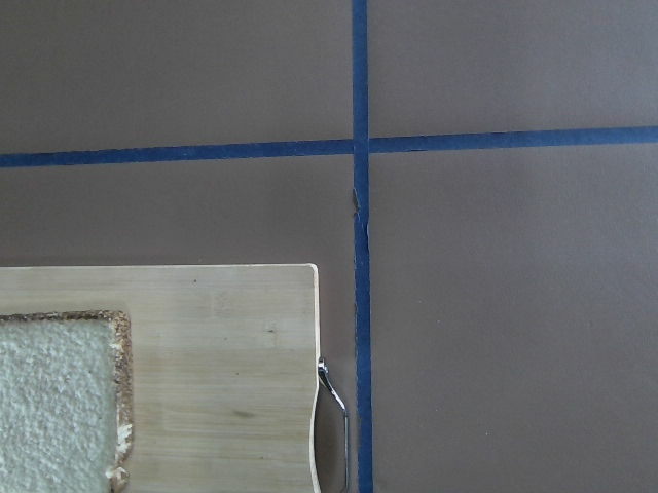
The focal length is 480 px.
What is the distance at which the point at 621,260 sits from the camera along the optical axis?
30.3 centimetres

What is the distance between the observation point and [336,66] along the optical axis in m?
0.323

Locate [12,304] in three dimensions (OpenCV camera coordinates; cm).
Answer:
(-22.5, 4.2, 33.5)

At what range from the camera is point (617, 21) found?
0.302 meters

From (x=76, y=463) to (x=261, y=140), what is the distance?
10.07 inches

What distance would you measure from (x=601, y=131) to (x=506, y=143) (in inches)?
2.35

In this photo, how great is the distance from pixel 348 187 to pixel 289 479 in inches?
7.81

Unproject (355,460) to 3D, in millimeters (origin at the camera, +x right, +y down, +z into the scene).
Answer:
(17, 146, 322)

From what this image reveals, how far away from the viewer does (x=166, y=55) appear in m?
0.337

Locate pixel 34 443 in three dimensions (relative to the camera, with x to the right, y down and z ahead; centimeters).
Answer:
(-20.4, 13.7, 32.6)

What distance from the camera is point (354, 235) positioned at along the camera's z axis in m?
0.322

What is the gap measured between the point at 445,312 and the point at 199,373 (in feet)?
0.556

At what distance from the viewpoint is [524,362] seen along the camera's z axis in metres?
0.310

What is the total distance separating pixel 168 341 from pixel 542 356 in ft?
0.814

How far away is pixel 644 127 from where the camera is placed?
0.987 feet

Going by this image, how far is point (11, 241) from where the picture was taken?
1.151ft

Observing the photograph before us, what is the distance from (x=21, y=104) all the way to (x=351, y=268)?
0.893 ft

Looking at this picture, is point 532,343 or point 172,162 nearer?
point 532,343

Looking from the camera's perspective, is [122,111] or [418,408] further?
[122,111]

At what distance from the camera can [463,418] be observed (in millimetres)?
315
